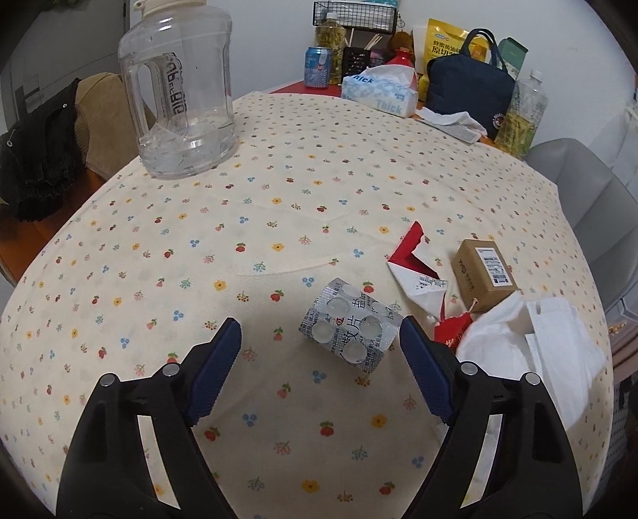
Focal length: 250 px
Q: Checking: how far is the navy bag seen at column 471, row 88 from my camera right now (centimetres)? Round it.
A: 38 centimetres
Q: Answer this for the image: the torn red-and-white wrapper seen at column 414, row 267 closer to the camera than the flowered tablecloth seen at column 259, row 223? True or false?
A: true
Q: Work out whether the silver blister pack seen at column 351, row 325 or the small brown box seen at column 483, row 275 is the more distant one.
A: the small brown box
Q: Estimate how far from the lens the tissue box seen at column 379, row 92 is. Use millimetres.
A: 370 millimetres
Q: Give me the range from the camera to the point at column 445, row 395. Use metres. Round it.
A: 0.06 metres
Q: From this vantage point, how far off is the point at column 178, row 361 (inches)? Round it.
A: 4 inches
